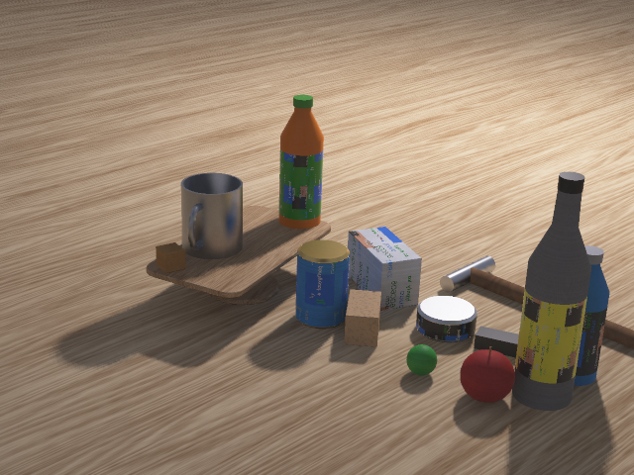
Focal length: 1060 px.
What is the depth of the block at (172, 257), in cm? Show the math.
True size ≈ 3.9 cm
Edge pixels: (157, 259), (184, 256)
Size in pixels = sqrt((184 - 157)^2 + (259 - 256)^2) = 27 px
Depth = focal length * true size / size in pixels = 1060 * 3.9 / 27 = 153.1 cm
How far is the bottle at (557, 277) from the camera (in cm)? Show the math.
True size ≈ 30.5 cm
Edge pixels: (539, 408), (573, 172)
Size in pixels = sqrt((573 - 539)^2 + (408 - 172)^2) = 238 px
Depth = focal length * true size / size in pixels = 1060 * 30.5 / 238 = 135.8 cm
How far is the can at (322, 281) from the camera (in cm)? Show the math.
True size ≈ 12.5 cm
Edge pixels: (320, 328), (324, 240)
Size in pixels = sqrt((324 - 320)^2 + (328 - 240)^2) = 88 px
Depth = focal length * true size / size in pixels = 1060 * 12.5 / 88 = 150.6 cm
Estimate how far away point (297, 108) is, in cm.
160.6
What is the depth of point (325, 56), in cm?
297.3
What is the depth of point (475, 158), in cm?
221.9
